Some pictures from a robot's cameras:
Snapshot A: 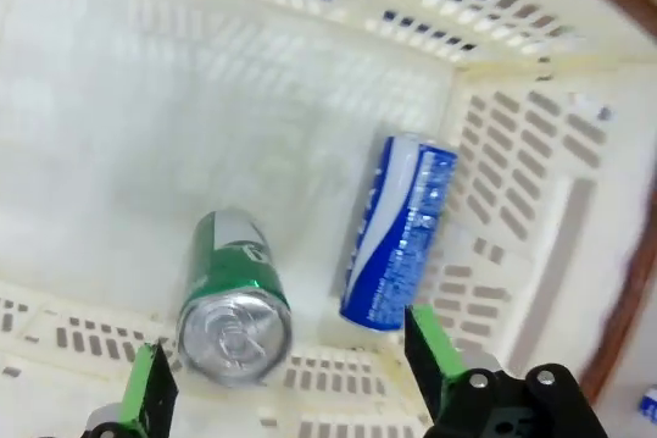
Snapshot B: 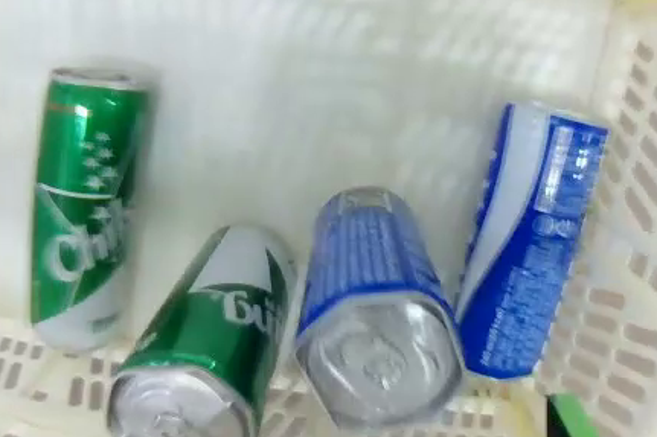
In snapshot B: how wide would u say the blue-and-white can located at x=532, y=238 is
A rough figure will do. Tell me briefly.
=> It measures about 2 inches.
